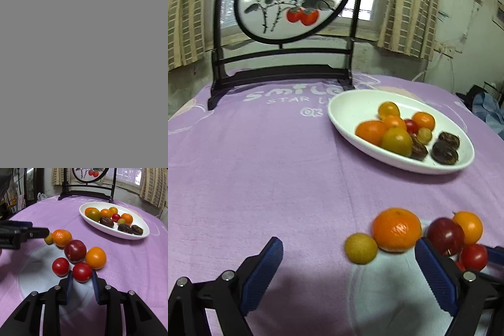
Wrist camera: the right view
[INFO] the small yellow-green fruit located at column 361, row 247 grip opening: 1.1 in
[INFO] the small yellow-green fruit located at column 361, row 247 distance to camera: 5.3 in
